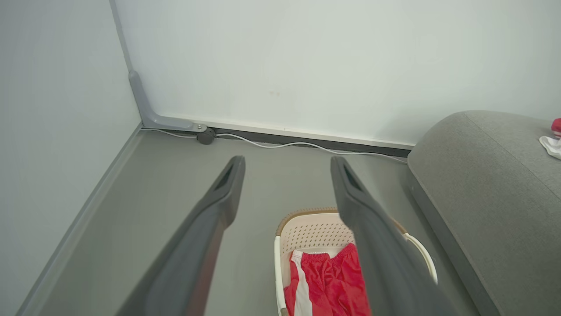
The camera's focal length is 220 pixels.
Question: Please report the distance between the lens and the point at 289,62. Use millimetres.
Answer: Around 543 mm.

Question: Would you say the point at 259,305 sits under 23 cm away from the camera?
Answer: No.

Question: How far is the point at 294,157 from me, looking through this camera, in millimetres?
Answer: Around 684 mm.

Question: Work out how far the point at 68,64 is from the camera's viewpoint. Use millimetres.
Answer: Around 337 mm.

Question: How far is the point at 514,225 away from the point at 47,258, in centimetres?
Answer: Around 78.4 cm.

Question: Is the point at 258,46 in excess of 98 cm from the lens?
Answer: No.

